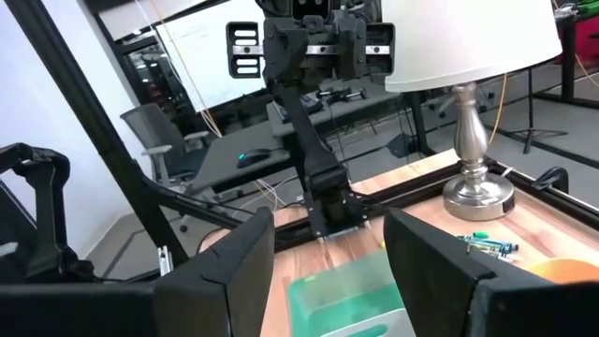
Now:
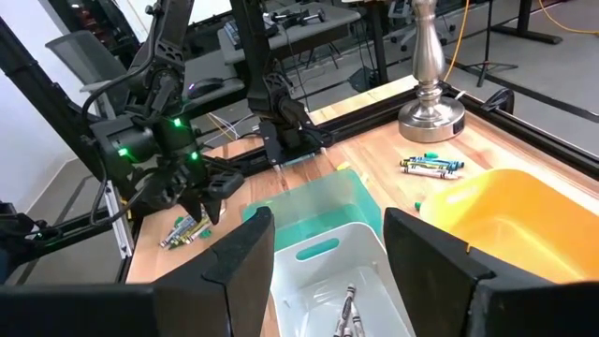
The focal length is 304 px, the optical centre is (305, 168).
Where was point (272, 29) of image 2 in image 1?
[317, 105]
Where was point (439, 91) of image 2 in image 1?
[484, 169]
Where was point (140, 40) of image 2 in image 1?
[196, 110]
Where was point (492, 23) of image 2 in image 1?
[534, 90]
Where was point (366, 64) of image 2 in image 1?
[405, 130]
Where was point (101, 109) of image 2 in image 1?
[157, 169]
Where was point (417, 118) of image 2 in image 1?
[463, 195]
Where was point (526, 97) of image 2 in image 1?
[581, 165]
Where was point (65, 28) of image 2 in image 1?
[137, 100]
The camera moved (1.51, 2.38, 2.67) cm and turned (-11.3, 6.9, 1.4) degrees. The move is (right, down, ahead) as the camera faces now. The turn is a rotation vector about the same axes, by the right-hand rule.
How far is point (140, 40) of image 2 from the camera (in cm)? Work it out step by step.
Match in image 1: (196, 110)
Lens distortion: small
Corrected for the turn = (196, 110) rotated by (11.3, -6.9, -1.4) degrees = (142, 43)
Shift in y = 43 − 40 = 3 px, too small to triangulate
Depth ≈ 271.1 cm
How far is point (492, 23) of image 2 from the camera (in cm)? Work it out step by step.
Match in image 1: (534, 90)
Lens distortion: small
Corrected for the turn = (534, 90) rotated by (11.3, -6.9, -1.4) degrees = (492, 26)
Shift in y = 26 − 23 = 3 px, too small to triangulate
Depth ≈ 312.5 cm
